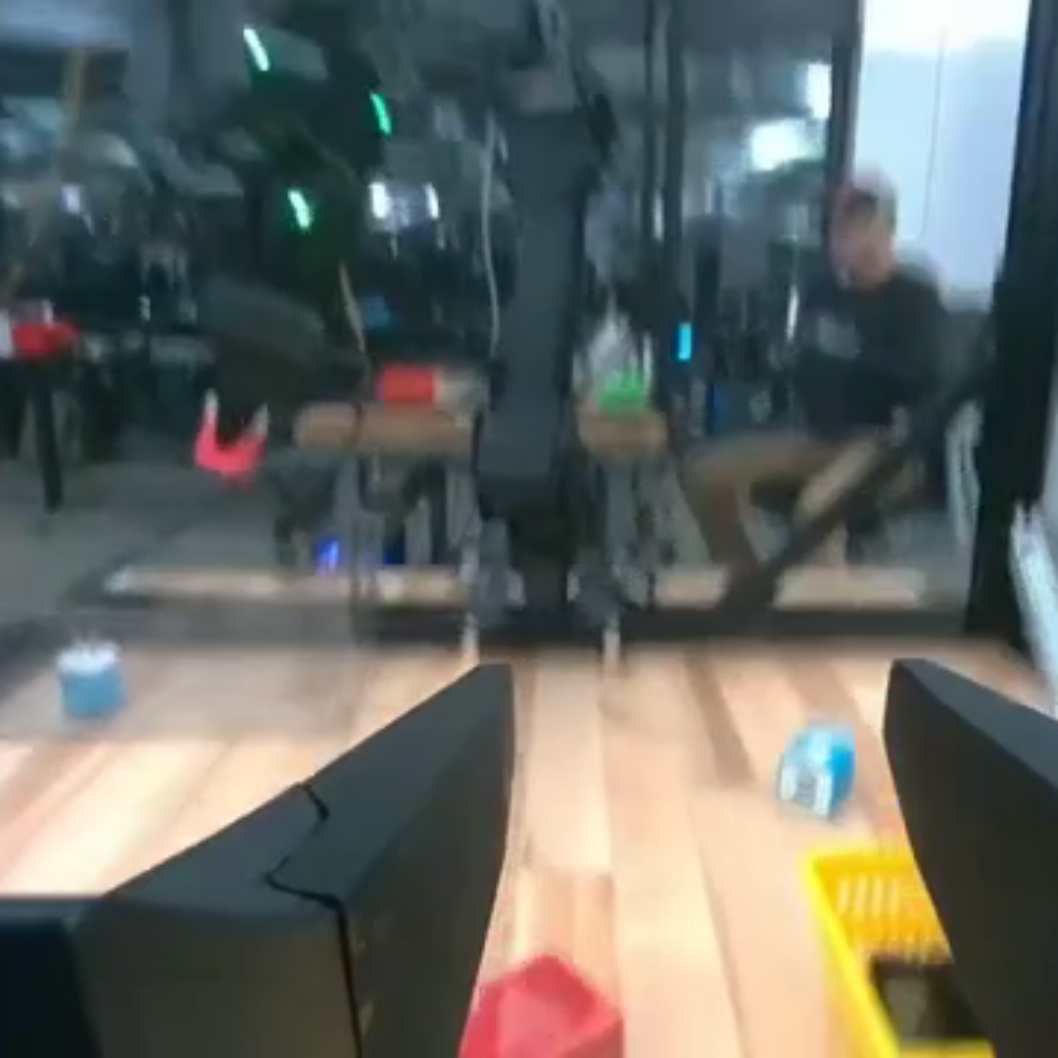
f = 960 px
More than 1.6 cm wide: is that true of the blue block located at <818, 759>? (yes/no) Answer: yes
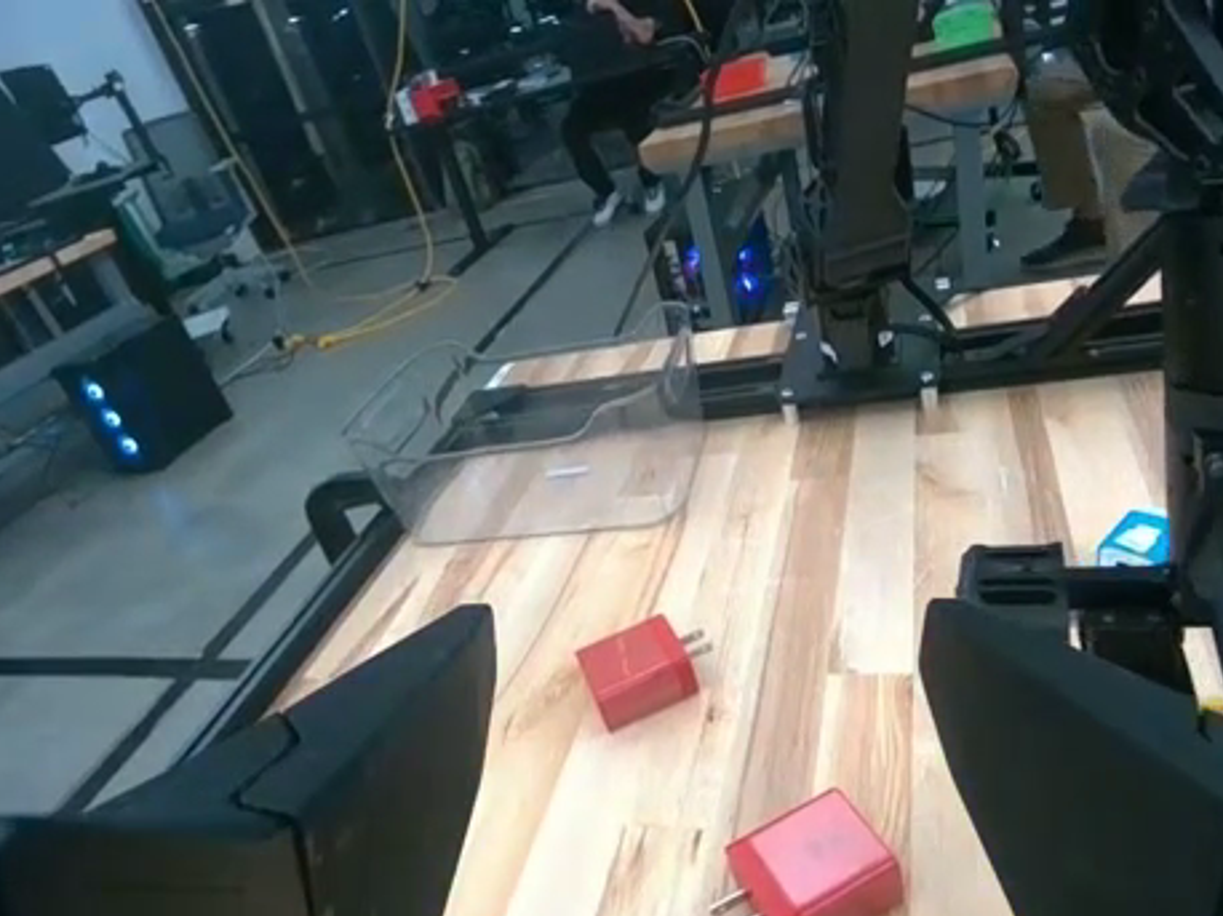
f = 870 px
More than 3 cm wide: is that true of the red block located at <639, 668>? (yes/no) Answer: yes
